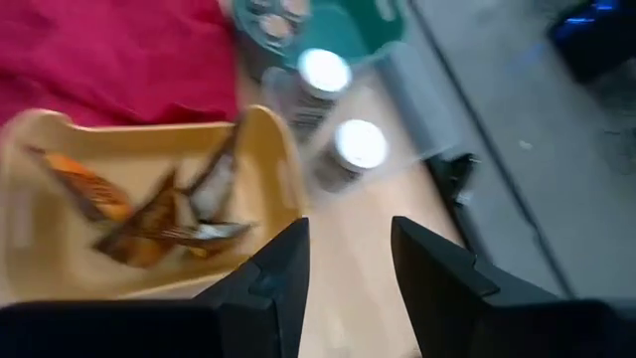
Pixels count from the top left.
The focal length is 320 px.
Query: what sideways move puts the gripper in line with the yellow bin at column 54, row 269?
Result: 21.7 cm left
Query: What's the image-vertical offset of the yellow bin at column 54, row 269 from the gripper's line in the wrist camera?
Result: 9.9 cm down
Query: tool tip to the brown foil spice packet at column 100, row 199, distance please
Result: 20.1 cm
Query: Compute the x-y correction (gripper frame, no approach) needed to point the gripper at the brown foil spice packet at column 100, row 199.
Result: 16.4 cm left, then 3.7 cm down
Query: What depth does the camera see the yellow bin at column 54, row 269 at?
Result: 25.0 cm
